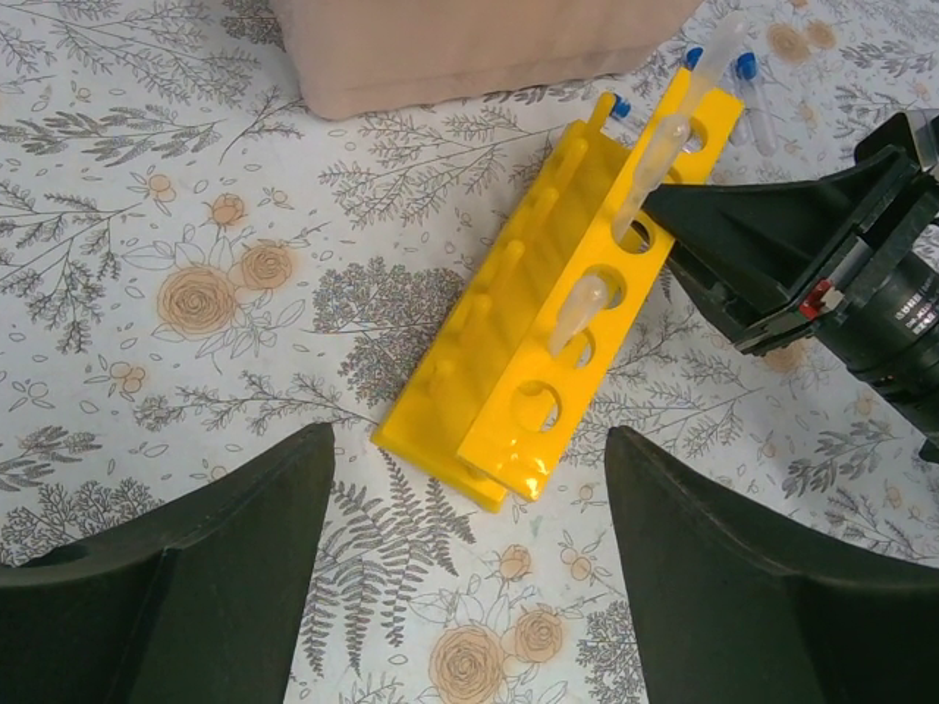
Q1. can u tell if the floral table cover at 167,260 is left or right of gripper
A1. left

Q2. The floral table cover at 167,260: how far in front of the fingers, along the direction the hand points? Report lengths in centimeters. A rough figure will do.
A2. 18

